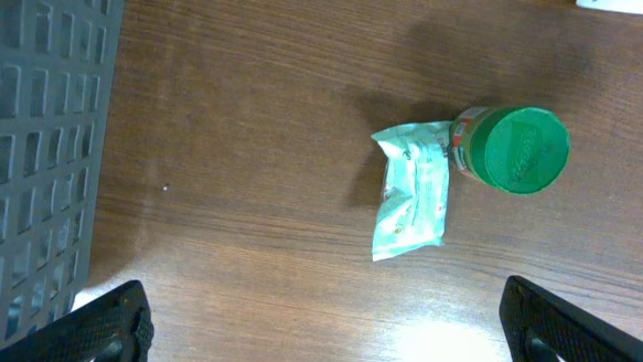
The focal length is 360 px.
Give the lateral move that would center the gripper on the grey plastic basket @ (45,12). left 169 millimetres
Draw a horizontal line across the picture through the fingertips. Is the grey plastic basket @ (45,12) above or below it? above
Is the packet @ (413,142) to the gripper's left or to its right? right
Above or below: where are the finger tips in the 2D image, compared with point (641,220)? below
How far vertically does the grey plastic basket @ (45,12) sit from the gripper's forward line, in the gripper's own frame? up 64 millimetres
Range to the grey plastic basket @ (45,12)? approx. 213 millimetres
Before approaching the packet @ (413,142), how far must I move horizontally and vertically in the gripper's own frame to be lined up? right 71 millimetres, down 37 millimetres
